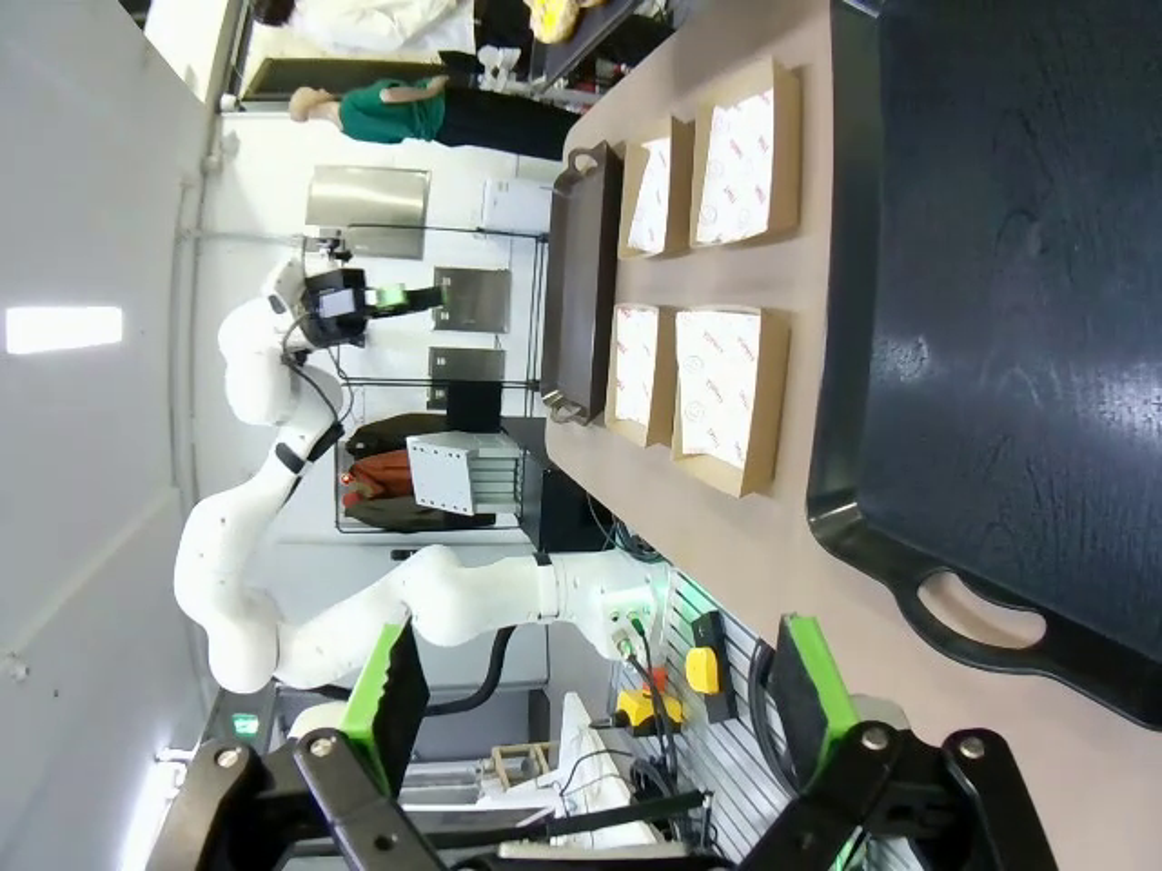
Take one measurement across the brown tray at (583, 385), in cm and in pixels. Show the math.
Real size ≈ 41.2 cm
Edge pixels: (572, 419), (589, 149)
Size in pixels = √((589 − 572)² + (419 − 149)²) = 271 px
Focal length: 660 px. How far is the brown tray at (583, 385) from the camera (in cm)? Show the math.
Distance from the camera = focal length × real size / size in pixels = 660 × 41.2 / 271 = 100.3 cm
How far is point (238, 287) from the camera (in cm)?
387.0
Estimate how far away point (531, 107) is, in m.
2.624
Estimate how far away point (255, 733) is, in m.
3.805
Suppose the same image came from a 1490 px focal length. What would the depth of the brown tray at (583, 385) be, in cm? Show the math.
Distance from the camera = focal length × real size / size in pixels = 1490 × 41.2 / 271 = 226.5 cm
